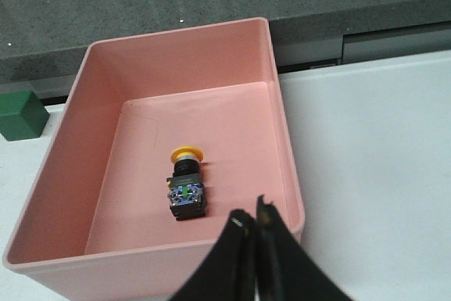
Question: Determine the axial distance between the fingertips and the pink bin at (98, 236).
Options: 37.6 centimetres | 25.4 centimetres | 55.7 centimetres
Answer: 25.4 centimetres

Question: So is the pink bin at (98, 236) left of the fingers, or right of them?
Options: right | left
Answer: left

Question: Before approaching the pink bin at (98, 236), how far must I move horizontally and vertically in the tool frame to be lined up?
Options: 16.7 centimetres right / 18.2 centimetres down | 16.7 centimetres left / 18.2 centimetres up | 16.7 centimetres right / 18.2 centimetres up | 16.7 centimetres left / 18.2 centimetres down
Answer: 16.7 centimetres left / 18.2 centimetres down

